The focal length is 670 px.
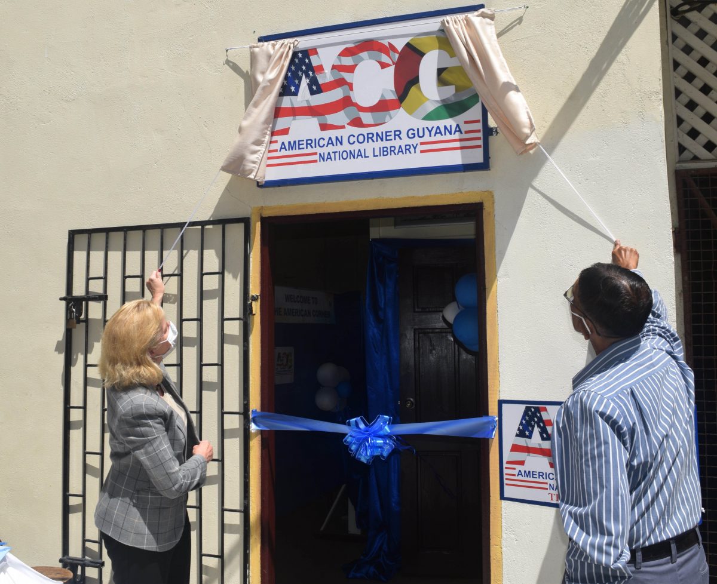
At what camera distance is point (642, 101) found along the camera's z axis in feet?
10.6

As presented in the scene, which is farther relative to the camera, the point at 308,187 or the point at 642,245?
the point at 308,187

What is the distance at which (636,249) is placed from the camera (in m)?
3.21

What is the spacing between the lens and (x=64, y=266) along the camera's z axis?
4320mm

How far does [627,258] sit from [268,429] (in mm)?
2084

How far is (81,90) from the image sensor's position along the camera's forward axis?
14.1 feet

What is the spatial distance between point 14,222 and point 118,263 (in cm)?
86

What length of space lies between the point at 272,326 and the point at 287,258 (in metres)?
3.72

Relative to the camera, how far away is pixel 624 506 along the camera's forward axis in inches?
70.0

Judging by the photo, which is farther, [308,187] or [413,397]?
[413,397]

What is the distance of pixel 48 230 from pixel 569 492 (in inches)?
146

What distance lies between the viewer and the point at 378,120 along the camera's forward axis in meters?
3.61

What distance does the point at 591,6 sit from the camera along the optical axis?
3.34 meters

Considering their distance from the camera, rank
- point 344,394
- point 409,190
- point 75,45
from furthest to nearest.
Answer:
point 344,394, point 75,45, point 409,190

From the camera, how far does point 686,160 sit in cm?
423

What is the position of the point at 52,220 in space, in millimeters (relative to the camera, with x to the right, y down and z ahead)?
(-1976, -465, 4336)

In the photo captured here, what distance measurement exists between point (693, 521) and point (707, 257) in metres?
2.63

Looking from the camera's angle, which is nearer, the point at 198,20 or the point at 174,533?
the point at 174,533

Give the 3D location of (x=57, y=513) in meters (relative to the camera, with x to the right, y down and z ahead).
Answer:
(-1.90, 1.40, 4.23)

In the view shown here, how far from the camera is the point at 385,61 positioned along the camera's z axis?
3627mm

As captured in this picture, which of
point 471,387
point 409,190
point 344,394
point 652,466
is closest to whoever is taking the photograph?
point 652,466

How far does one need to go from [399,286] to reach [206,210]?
6.18 ft

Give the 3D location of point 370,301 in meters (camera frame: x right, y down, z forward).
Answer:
(0.10, 0.08, 5.21)
